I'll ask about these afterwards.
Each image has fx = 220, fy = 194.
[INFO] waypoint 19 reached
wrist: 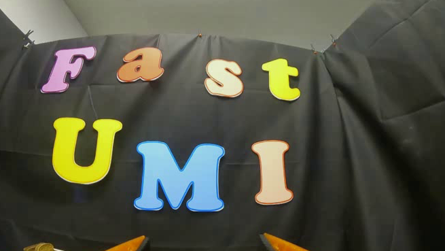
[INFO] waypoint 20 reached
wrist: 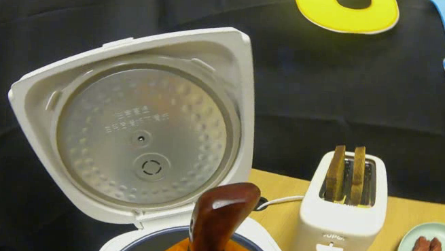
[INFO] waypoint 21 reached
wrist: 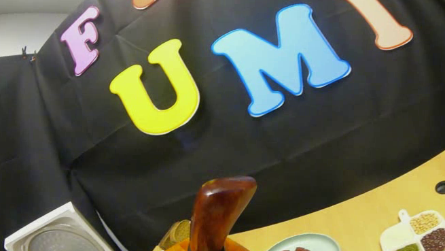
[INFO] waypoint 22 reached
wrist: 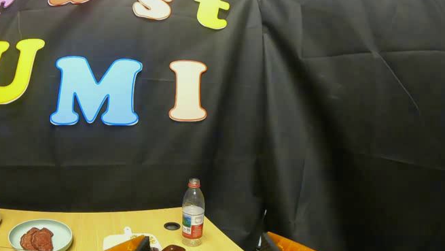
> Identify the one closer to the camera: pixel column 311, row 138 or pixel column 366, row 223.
Pixel column 366, row 223
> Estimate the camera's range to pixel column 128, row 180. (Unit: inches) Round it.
~32 in
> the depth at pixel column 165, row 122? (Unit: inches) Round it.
~35 in
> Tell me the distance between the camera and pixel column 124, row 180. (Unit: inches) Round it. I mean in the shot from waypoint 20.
~8 in
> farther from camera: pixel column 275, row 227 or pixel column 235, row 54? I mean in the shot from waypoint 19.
Pixel column 235, row 54
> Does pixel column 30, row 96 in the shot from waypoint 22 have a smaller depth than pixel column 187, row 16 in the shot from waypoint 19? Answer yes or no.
Yes
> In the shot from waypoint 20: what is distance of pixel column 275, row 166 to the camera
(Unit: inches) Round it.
~29 in
